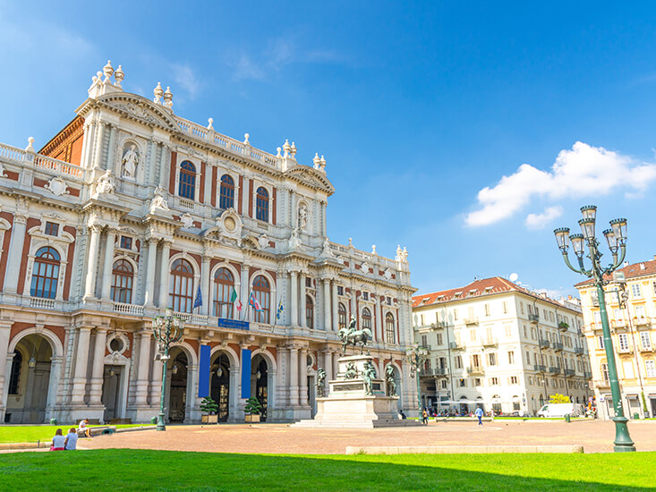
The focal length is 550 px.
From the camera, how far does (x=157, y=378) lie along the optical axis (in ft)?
114

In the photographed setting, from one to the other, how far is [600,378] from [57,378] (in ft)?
167

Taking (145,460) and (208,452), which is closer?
(145,460)

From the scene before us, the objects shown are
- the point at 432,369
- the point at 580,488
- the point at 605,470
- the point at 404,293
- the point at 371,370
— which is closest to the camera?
the point at 580,488

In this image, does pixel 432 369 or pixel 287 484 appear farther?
pixel 432 369

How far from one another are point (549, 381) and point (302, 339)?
36.2 m

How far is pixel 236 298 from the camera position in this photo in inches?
1625

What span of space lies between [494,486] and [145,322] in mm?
29744

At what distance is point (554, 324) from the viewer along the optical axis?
7049 cm

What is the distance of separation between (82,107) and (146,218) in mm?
9256

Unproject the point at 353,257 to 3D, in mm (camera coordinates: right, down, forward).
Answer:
(2471, 1075, 53095)

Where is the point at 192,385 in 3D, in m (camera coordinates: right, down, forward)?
(-9.16, 9.43, 37.22)

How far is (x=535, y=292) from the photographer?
7554 centimetres

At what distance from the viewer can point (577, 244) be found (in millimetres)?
16900

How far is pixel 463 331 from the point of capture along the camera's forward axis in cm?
6707

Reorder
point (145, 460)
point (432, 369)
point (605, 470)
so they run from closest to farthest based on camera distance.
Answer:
point (605, 470), point (145, 460), point (432, 369)

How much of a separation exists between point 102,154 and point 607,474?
3533cm

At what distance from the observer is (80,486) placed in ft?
27.9

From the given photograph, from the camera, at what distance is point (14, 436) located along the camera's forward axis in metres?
20.1

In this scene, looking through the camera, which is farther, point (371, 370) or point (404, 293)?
point (404, 293)

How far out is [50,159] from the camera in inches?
1374

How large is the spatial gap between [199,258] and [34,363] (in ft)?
41.4

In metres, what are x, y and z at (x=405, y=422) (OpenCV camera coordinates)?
(4.41, 10.03, 31.53)
